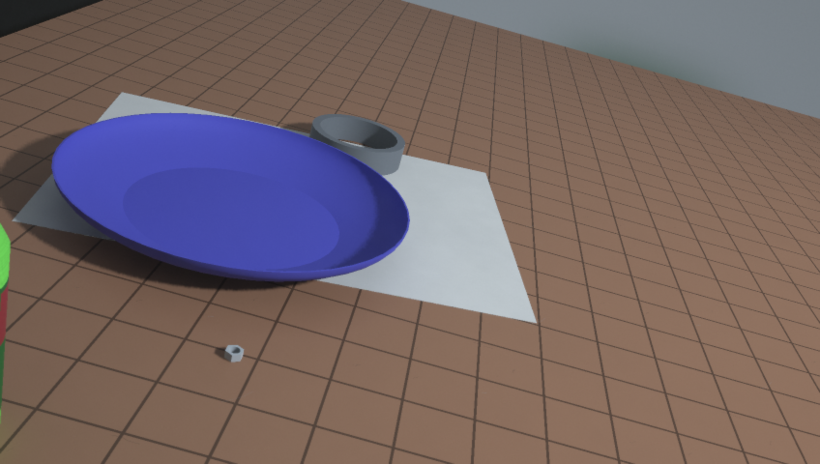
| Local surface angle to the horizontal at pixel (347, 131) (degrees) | 90 |
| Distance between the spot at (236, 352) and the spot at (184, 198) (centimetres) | 19.5 |
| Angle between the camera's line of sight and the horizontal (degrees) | 25 |
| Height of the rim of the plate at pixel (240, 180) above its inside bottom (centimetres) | 2.8 |
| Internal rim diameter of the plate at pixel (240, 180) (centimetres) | 25.9 |
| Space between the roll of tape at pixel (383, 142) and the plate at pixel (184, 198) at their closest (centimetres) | 2.9 |
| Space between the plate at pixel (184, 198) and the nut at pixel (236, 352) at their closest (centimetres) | 5.0 |
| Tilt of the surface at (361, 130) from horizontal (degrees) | 90 |
